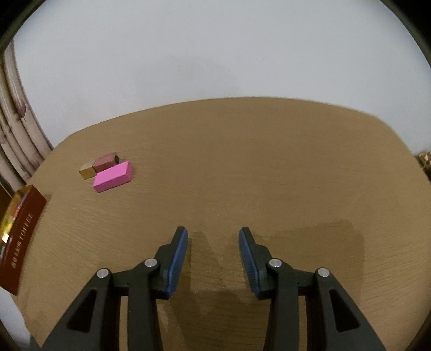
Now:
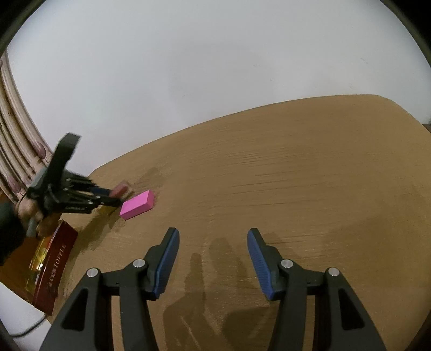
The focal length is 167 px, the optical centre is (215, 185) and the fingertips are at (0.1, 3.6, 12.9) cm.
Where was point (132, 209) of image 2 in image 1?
[108, 181]
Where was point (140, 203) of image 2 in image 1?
[117, 175]
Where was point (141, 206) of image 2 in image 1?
[118, 178]
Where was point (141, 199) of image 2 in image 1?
[119, 171]
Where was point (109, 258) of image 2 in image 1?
[79, 235]
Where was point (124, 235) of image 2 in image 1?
[96, 209]
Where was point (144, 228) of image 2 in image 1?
[120, 203]
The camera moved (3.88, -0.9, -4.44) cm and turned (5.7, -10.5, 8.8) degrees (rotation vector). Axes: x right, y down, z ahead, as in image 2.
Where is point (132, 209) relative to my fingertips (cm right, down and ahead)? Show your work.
In image 1: (108, 181)
Lens distortion: too large to triangulate
Estimated depth ≈ 22.0 cm
Right of the camera ≈ -12.0 cm
Down from the camera ≈ 3.5 cm
From the fingertips = (right, down, depth) - fingertips = (-12.0, 3.5, 22.0) - (0.1, 3.6, 12.9) = (-12.1, -0.1, 9.1) cm
Is that point where the fingertips would close? no
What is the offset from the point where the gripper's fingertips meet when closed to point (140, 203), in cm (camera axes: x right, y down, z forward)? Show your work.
In image 1: (117, 175)
Lens distortion: too large to triangulate
Estimated depth ≈ 22.1 cm
Right of the camera ≈ -10.7 cm
Down from the camera ≈ 2.6 cm
From the fingertips = (right, down, depth) - fingertips = (-10.7, 2.6, 22.1) - (0.1, 3.6, 12.9) = (-10.8, -1.0, 9.2) cm
Is that point where the fingertips would close? no
